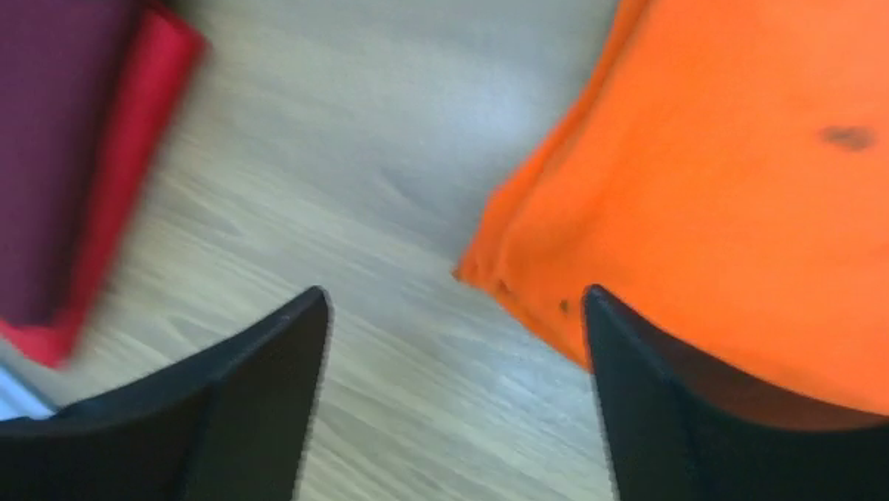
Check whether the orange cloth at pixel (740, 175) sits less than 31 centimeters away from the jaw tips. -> yes
